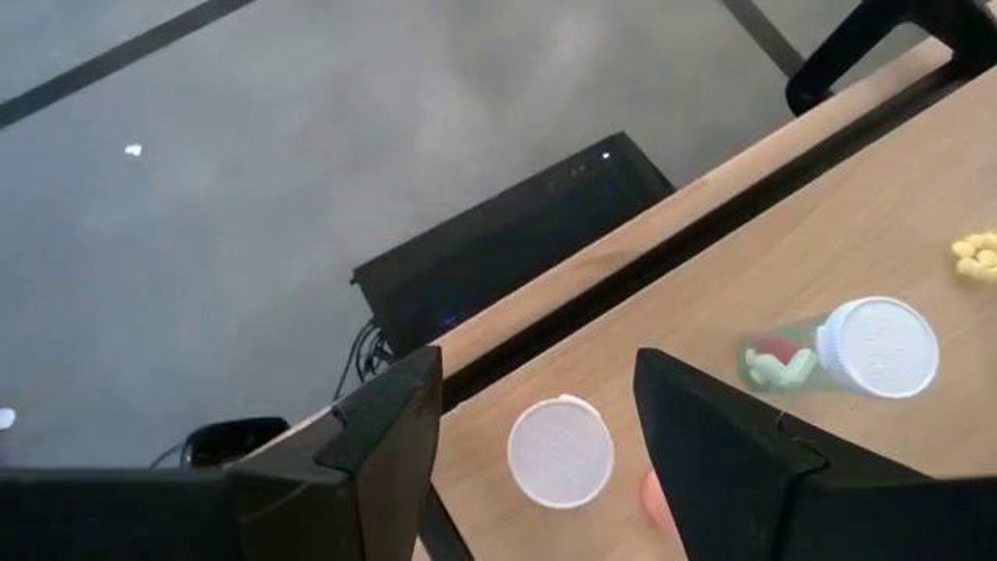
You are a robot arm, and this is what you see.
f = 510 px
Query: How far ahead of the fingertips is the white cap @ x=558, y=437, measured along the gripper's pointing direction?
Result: about 5.2 cm
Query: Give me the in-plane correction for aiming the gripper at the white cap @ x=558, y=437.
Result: 1.0 cm right and 5.5 cm down
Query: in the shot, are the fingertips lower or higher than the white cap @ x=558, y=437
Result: higher
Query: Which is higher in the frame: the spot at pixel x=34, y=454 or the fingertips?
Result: the fingertips
